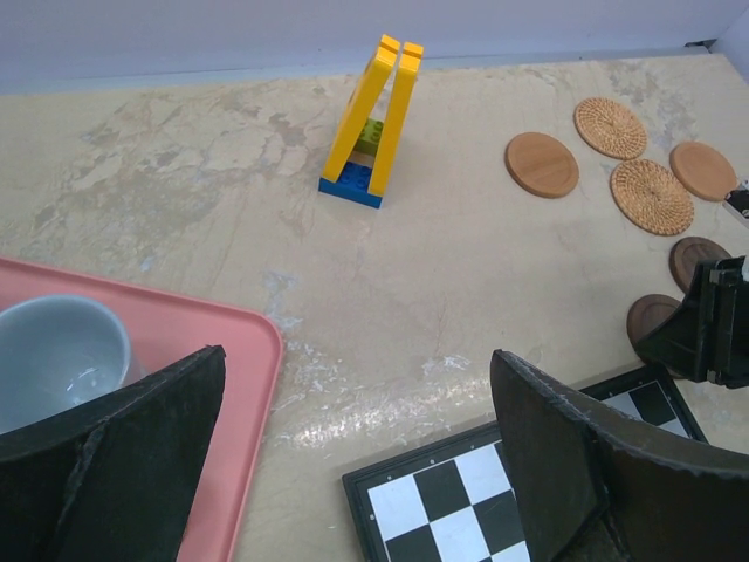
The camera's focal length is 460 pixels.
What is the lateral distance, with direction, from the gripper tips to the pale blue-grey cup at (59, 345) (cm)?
Left by 20.8 cm
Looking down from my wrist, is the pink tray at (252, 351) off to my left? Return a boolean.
True
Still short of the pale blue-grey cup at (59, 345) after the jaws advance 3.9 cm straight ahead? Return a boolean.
True
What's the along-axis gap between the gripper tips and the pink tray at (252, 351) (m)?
0.129 m
